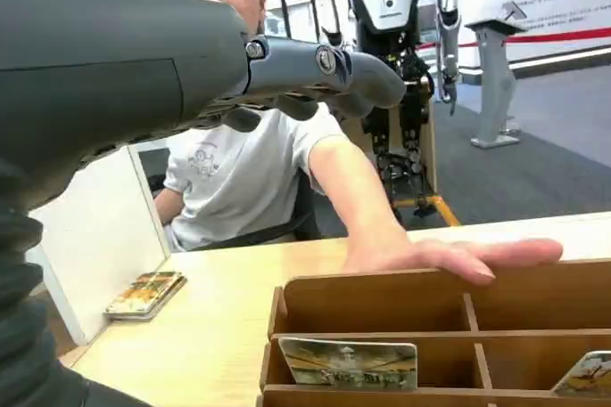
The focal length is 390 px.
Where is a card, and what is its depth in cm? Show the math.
Position in the image: (349, 362)
Opposite edges: (286, 361), (417, 368)
Span in the image = sqrt((417 - 286)^2 + (368 - 361)^2) = 131 px
Physical span ≈ 5.2 cm
Depth = focal length * physical span / span in the image = 390 * 5.2 / 131 = 15.5 cm
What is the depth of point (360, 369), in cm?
15.3
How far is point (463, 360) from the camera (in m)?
0.175
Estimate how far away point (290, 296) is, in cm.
20.9
